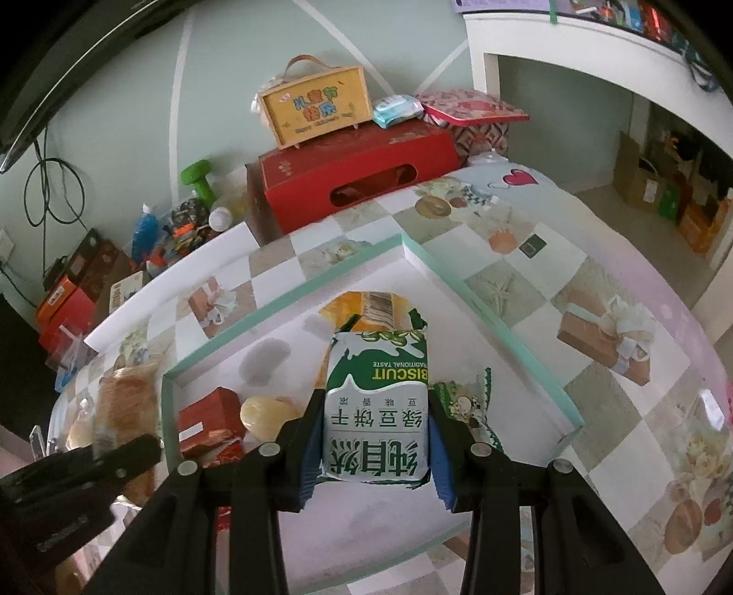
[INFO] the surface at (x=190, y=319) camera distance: 30.2 centimetres
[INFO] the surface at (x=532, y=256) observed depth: 23.8 centimetres
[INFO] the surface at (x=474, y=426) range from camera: 15.9 centimetres
